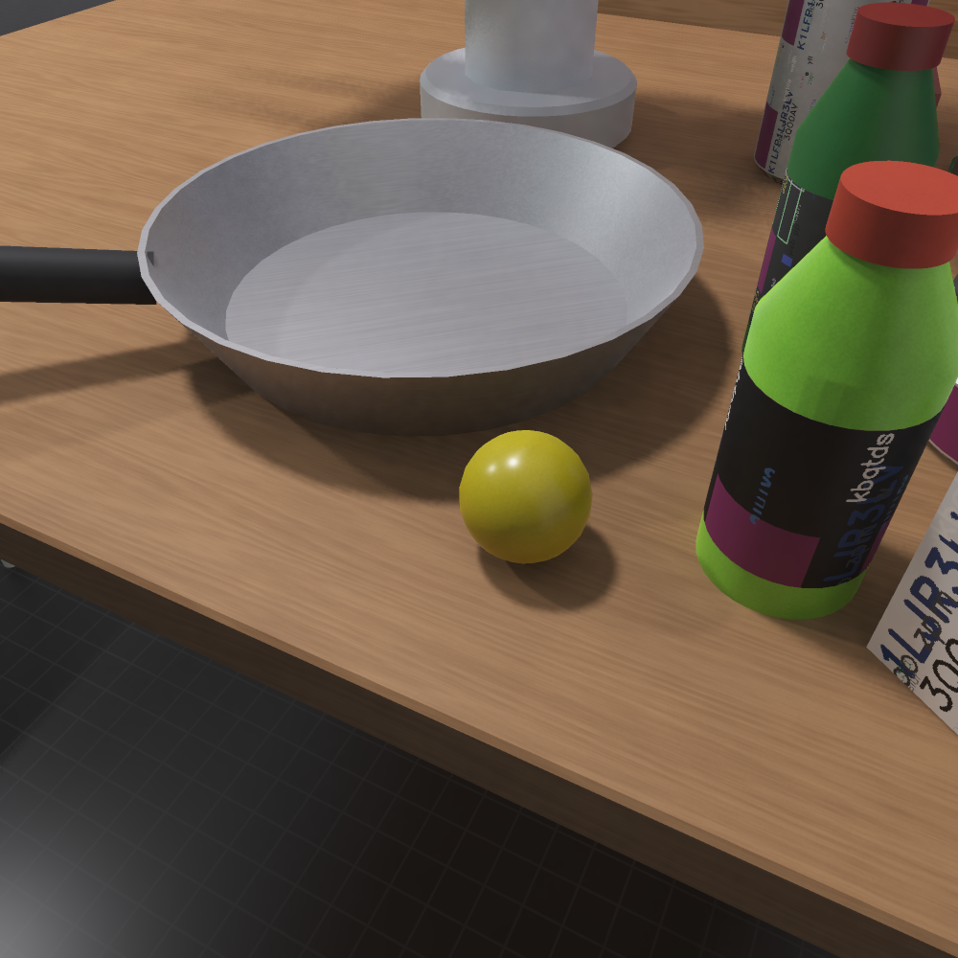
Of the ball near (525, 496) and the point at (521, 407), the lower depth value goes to the ball near (525, 496).
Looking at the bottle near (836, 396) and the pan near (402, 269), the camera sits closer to the bottle.
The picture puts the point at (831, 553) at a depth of 240mm.
